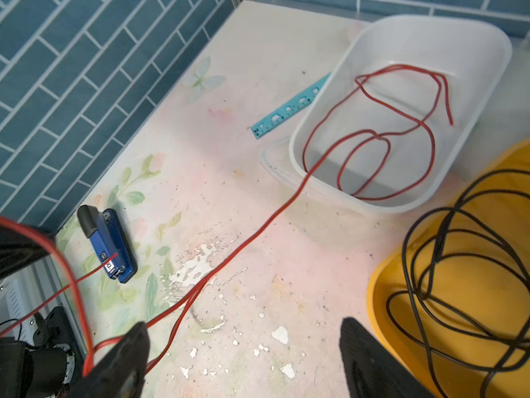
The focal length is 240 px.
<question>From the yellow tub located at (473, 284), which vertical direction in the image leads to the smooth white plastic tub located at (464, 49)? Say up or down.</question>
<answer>Up.</answer>
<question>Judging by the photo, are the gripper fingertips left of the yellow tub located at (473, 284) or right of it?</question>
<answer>Left.</answer>
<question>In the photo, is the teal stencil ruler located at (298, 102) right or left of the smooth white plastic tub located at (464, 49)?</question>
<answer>Left.</answer>
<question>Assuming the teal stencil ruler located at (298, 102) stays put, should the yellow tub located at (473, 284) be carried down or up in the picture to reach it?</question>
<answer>Up.</answer>
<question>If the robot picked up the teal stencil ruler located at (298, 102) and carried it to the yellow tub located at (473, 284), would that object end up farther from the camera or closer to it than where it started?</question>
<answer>Closer.</answer>
